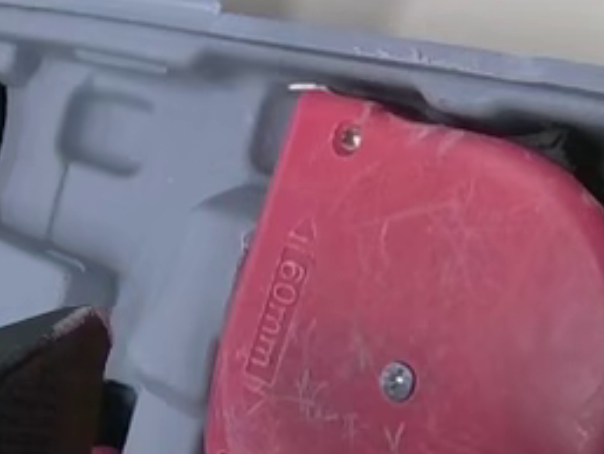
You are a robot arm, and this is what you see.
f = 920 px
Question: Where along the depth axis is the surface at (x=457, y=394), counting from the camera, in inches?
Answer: 4.0 inches

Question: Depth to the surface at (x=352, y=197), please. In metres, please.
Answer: 0.115 metres

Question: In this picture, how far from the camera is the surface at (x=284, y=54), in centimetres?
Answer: 12.4 centimetres

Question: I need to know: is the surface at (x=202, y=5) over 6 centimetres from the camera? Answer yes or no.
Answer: yes

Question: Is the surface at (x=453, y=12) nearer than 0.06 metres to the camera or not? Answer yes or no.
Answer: no

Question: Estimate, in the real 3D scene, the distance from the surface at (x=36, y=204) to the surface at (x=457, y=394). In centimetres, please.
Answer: 10.5 centimetres

